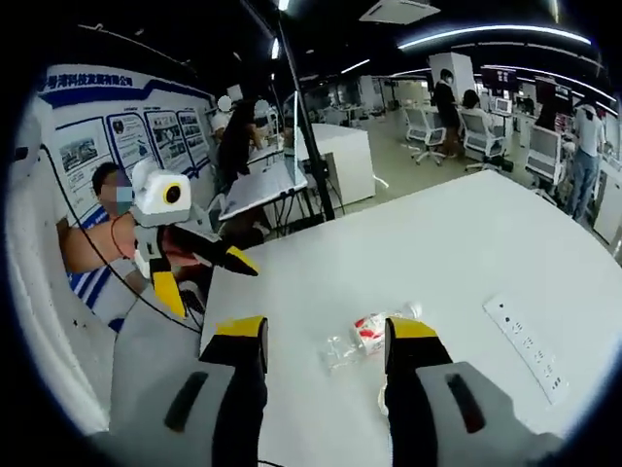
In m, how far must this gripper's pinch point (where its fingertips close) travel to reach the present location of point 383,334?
0.180

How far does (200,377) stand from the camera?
43 mm

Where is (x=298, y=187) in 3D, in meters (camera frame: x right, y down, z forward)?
(-0.058, -0.102, 0.526)

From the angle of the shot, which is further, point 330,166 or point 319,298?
point 330,166

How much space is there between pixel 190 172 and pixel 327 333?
3311 millimetres

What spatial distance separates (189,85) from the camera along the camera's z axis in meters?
2.570

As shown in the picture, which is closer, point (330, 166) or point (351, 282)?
point (351, 282)

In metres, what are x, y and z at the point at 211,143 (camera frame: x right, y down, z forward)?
(-2.288, -1.726, 3.583)

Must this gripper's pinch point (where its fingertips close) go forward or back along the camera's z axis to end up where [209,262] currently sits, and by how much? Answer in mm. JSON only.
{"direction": "forward", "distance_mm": 116}

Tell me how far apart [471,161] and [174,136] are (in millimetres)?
4596

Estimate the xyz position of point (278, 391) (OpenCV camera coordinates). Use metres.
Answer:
(-0.069, 0.266, 0.246)

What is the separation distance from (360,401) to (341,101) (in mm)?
5570

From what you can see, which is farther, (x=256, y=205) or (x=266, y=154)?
(x=266, y=154)

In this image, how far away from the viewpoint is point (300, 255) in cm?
52.5

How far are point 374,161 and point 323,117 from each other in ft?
7.976

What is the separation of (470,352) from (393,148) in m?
4.022

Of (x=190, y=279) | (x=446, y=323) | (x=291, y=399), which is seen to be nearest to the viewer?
(x=291, y=399)

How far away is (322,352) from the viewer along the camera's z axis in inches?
11.74

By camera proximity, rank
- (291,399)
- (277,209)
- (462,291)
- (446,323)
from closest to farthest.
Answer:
(291,399) → (446,323) → (462,291) → (277,209)

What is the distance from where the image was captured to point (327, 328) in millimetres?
337

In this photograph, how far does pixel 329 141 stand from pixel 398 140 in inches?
115.26

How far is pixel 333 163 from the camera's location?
1.924m

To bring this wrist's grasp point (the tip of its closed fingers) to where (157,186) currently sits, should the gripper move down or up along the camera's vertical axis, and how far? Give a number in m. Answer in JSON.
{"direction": "up", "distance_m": 0.101}

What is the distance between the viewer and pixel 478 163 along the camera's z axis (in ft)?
7.334

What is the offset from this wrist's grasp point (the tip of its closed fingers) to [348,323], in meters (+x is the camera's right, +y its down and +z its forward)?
(0.037, 0.118, 0.209)

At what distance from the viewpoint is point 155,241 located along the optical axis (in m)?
0.173

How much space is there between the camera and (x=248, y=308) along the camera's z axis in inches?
16.09
